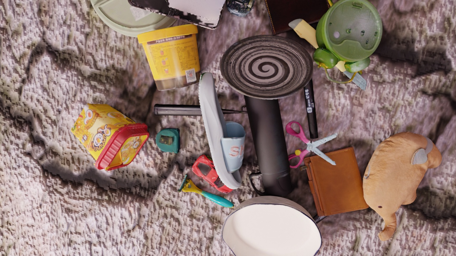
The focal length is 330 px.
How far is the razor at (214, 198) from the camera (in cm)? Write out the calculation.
Opposite edges: (181, 182), (232, 207)
Real size across the view ≈ 12.8 cm
Size in pixels = √((232 − 181)² + (207 − 182)²) = 57 px
Depth = focal length × real size / size in pixels = 330 × 12.8 / 57 = 74.1 cm
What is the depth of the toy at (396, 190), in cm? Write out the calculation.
Opposite edges: (437, 148), (378, 237)
Real size across the view ≈ 21.5 cm
Size in pixels = √((437 − 378)² + (237 − 148)²) = 107 px
Depth = focal length × real size / size in pixels = 330 × 21.5 / 107 = 66.3 cm
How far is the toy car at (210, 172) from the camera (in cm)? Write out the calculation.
Opposite edges: (200, 155), (227, 193)
Real size across the view ≈ 10.3 cm
Size in pixels = √((227 − 200)² + (193 − 155)²) = 47 px
Depth = focal length × real size / size in pixels = 330 × 10.3 / 47 = 72.3 cm
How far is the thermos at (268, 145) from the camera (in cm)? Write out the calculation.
Opposite edges: (259, 98), (273, 195)
Real size across the view ≈ 20.3 cm
Size in pixels = √((273 − 259)² + (195 − 98)²) = 98 px
Depth = focal length × real size / size in pixels = 330 × 20.3 / 98 = 68.4 cm
